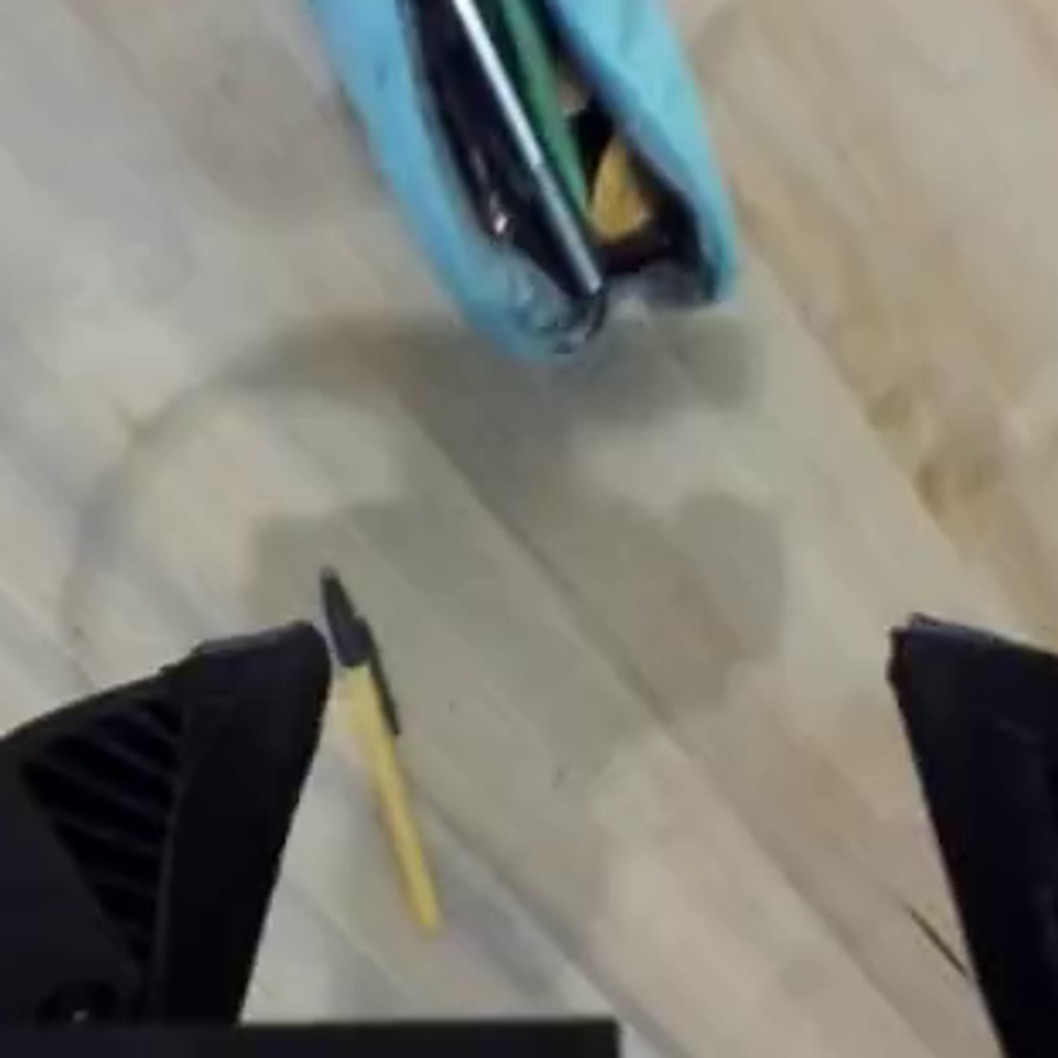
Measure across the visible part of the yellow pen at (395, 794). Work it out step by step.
Physical size ≈ 14.6 cm
Edge pixels: (325, 569), (437, 926)
Size in the image = √((437 − 325)² + (926 − 569)²) = 374 px
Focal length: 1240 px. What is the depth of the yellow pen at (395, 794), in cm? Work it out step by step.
Distance from the camera = focal length × physical size / size in the image = 1240 × 14.6 / 374 = 48.4 cm
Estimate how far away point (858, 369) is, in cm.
47.3
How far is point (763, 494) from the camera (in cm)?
47.5
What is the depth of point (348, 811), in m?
0.466
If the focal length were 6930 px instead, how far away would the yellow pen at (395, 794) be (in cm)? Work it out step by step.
Distance from the camera = focal length × physical size / size in the image = 6930 × 14.6 / 374 = 270.5 cm
